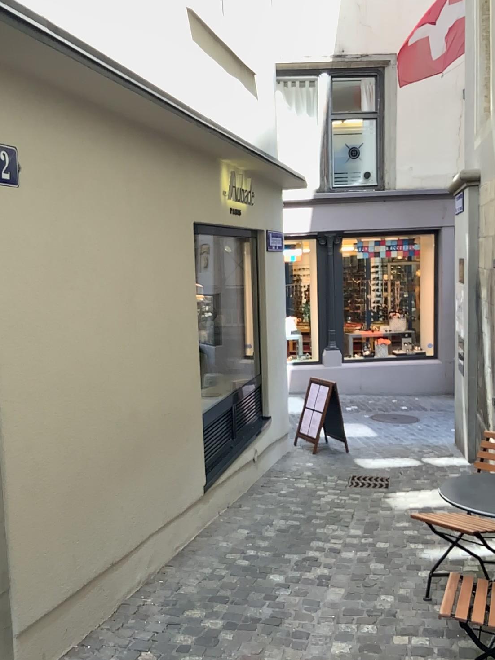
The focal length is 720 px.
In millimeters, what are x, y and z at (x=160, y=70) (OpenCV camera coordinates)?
(-530, -1576, 4455)

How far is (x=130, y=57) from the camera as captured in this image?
4.00 meters

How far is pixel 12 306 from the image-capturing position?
2.80 m

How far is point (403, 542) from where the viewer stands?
188 inches

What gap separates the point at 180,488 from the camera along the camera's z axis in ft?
15.5

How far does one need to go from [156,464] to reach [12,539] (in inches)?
63.8

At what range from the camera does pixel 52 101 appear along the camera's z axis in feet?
10.3

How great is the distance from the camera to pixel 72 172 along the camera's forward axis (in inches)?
130

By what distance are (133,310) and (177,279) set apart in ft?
2.47

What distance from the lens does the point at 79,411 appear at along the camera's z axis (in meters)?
3.34

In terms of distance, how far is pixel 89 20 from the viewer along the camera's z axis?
354 cm

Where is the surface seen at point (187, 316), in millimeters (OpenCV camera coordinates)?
(-396, -87, 4763)

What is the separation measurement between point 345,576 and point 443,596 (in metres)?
1.56

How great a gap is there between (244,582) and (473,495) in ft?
4.72

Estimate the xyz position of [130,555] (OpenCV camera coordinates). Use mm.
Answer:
(-645, 1241, 3930)

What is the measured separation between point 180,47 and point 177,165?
801 mm

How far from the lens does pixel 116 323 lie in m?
3.72
